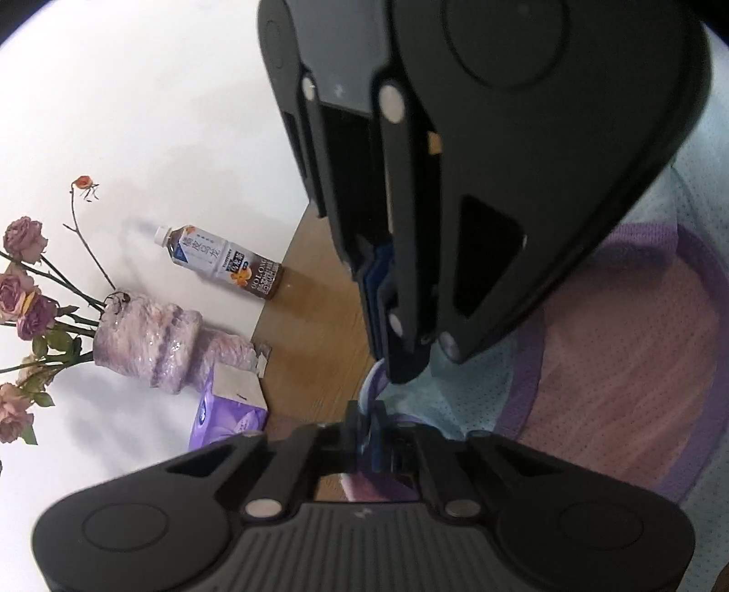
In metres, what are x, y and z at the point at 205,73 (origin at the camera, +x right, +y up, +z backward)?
(-0.285, 0.460, -0.426)

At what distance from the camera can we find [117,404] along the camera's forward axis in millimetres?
490

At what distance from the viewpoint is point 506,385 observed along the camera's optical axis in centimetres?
13.1

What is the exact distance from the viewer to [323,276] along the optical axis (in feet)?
1.195

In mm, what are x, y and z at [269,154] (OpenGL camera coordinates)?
(-166, 307, -522)

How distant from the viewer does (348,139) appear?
0.270ft

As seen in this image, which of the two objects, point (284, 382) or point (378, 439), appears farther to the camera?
point (284, 382)

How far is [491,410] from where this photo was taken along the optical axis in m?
0.133

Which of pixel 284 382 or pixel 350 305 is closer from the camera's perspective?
pixel 350 305

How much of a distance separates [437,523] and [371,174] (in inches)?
3.60

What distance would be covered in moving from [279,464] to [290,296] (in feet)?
1.240

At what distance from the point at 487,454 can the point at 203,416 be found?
1.077 ft

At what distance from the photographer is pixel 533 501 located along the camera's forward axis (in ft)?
0.183

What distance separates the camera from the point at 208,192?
0.493 meters

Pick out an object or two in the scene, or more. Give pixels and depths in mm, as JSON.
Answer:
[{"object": "garment", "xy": [628, 364], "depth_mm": 94}]

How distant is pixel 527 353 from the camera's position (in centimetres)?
12.8

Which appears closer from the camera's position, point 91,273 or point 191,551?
point 191,551

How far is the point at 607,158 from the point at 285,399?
0.345m
